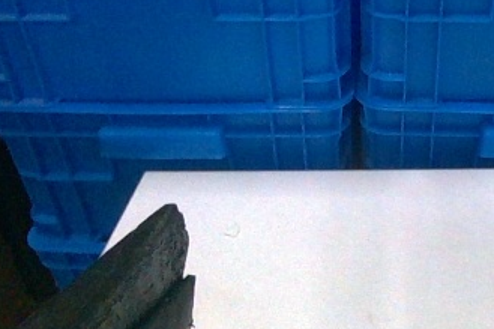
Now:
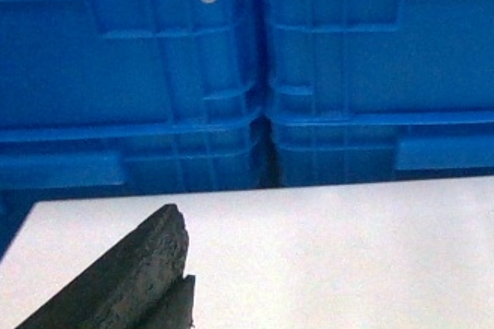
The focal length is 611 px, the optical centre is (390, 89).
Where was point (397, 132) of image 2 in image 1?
[482, 121]
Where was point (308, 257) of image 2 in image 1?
[399, 235]
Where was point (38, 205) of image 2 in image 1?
[146, 174]
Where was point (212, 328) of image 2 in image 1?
[312, 294]
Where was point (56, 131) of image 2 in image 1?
[166, 106]
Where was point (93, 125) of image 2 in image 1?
[200, 102]
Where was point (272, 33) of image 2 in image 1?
[370, 21]
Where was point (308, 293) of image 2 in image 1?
[400, 268]
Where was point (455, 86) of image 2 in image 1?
out of view
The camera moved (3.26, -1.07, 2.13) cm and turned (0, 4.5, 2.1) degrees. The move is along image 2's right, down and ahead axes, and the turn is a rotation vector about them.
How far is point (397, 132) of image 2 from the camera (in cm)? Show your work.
Same point in image 1: (482, 121)
Lens distortion: small
With the camera's turn undone = (482, 121) rotated by (0, -4.5, -2.1) degrees = (435, 118)
Parallax in x = 435 − 397 = 38 px
Pixels from centre = 435 − 390 = 45 px
Depth = (focal length × move right − pixels from centre × move ahead) / parallax = (611 × 3.26 − 45 × 2.13) / 38 = (1991.86 − 95.85) / 38 = 1896.01 / 38 = 49.9 cm
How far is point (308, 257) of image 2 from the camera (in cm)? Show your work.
Same point in image 1: (399, 235)
Lens distortion: small
With the camera's turn undone = (399, 235) rotated by (0, -4.5, -2.1) degrees = (356, 236)
Parallax in x = 356 − 308 = 48 px
Pixels from centre = 356 − 390 = -34 px
Depth = (focal length × move right − pixels from centre × move ahead) / parallax = (611 × 3.26 − (-34) × 2.13) / 48 = (1991.86 − (-72.42)) / 48 = 2064.28 / 48 = 43.0 cm
